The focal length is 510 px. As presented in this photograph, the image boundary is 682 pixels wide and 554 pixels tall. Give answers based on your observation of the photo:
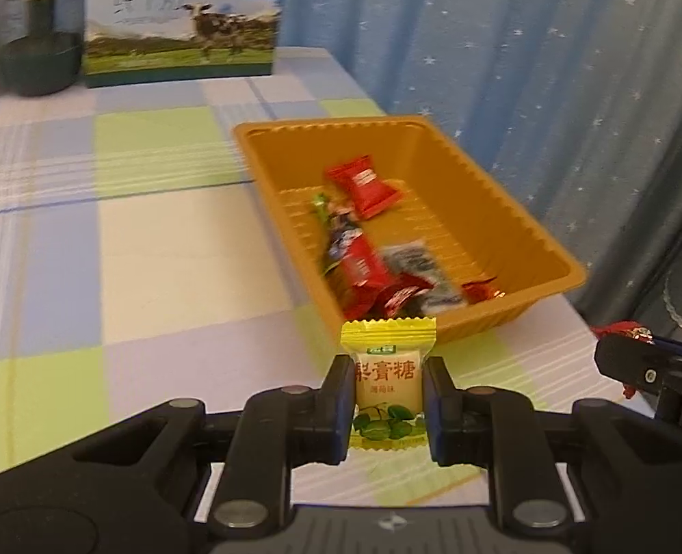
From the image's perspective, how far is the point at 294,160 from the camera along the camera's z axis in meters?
0.487

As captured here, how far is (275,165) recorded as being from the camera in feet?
1.581

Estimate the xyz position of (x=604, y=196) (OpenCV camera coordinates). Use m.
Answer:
(0.622, -0.186, 1.091)

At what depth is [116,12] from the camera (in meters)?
0.553

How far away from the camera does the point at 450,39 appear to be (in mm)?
878

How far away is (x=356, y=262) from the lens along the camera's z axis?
14.17 inches

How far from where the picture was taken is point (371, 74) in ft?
3.030

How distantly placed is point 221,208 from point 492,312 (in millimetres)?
267

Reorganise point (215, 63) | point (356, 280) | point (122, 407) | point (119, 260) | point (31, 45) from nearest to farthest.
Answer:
point (122, 407)
point (356, 280)
point (119, 260)
point (31, 45)
point (215, 63)

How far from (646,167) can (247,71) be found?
88.7 cm

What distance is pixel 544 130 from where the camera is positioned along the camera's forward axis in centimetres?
109.4

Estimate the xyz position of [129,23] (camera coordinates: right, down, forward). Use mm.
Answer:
(-285, -323, 571)

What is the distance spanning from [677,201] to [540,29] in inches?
23.79

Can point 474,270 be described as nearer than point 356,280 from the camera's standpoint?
No

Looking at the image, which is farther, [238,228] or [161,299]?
[238,228]

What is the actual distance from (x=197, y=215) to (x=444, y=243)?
233 mm

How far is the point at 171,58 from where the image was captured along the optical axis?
0.629 m

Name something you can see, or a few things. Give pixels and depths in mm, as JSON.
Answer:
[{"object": "orange tray", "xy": [531, 235], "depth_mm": 408}, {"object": "yellow candy", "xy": [389, 385], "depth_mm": 149}, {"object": "checked tablecloth", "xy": [28, 248], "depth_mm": 383}, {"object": "milk box", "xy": [183, 9], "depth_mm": 589}]
